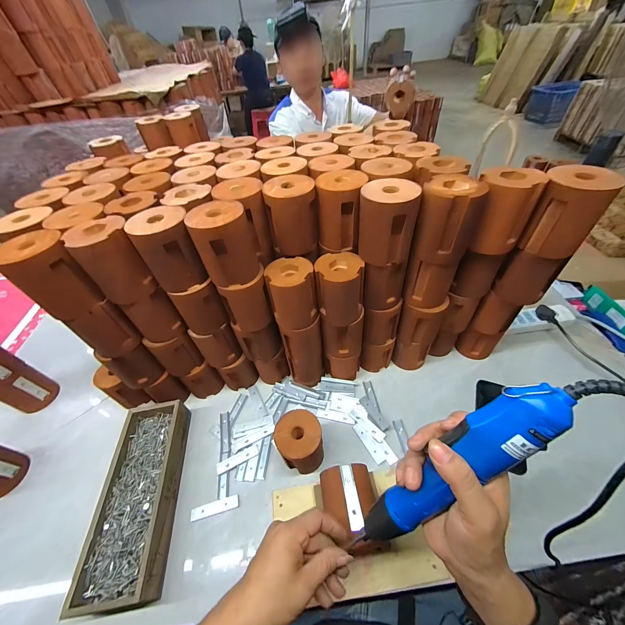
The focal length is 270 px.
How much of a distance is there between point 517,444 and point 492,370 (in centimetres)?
48.3

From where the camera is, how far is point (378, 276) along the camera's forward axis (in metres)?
0.436

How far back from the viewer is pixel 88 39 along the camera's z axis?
117.7 cm

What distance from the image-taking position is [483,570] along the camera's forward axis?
22.1cm

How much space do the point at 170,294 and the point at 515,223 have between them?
0.518 meters

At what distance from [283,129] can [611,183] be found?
1.041m

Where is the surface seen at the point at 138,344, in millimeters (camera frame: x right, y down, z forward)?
(-305, 57, 472)

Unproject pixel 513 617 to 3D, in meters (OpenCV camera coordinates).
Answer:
(0.165, 0.250, 0.221)

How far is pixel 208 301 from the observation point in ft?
1.426

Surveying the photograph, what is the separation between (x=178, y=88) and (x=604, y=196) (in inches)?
55.07

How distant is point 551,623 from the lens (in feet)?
0.730

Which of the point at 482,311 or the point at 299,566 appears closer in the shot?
the point at 299,566

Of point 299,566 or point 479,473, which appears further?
point 299,566

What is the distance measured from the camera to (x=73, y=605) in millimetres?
353

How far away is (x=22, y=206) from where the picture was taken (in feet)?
1.414

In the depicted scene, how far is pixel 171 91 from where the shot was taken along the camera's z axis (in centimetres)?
107.3

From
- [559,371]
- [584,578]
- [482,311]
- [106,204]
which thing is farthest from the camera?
[584,578]

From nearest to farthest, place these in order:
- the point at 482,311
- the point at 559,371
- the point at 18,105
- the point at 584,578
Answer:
1. the point at 482,311
2. the point at 559,371
3. the point at 584,578
4. the point at 18,105

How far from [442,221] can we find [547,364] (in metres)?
0.530

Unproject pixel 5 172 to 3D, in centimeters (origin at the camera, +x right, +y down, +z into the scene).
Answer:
(-129.5, -58.9, 113.6)

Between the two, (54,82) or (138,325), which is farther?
(54,82)

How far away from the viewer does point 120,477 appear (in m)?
0.465

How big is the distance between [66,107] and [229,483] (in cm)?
143.9
